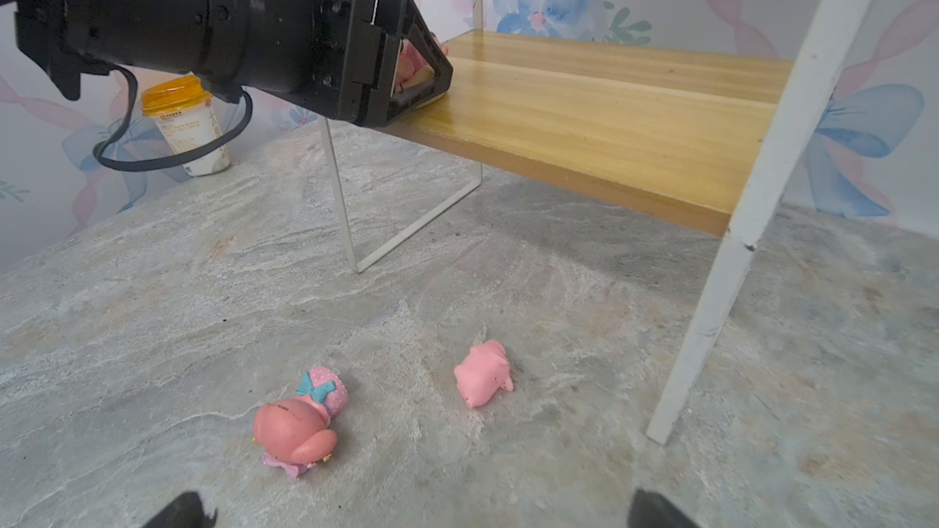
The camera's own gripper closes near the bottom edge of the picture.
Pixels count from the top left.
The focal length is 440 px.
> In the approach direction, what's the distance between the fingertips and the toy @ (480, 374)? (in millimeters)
173
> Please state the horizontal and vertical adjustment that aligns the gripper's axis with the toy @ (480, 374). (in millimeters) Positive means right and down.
(36, 105)
